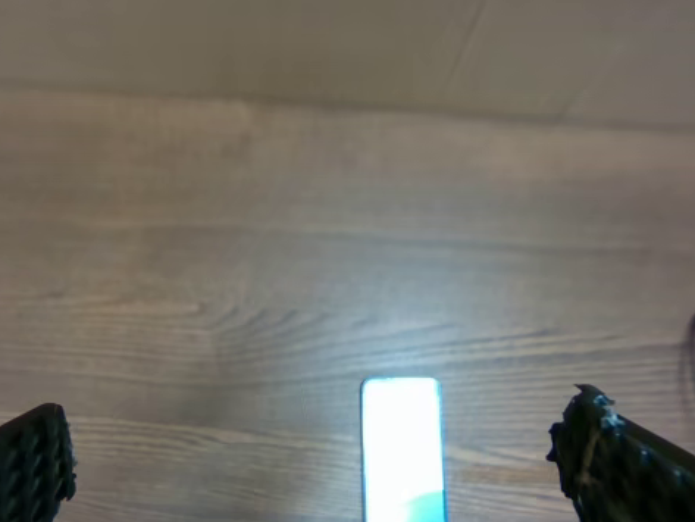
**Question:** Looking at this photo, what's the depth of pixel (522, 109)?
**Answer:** About 57.7 cm from the camera.

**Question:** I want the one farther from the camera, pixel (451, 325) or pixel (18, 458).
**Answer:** The more distant is pixel (451, 325).

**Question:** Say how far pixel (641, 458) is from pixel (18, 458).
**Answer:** Somewhere around 9.8 cm.

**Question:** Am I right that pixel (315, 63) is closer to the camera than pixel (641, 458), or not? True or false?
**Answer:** false

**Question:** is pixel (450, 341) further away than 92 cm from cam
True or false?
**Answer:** false

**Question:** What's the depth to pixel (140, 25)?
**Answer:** 46.5 cm or so.

